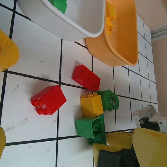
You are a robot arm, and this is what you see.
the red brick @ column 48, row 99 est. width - 2.0 in
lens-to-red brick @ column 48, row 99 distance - 8.0 in
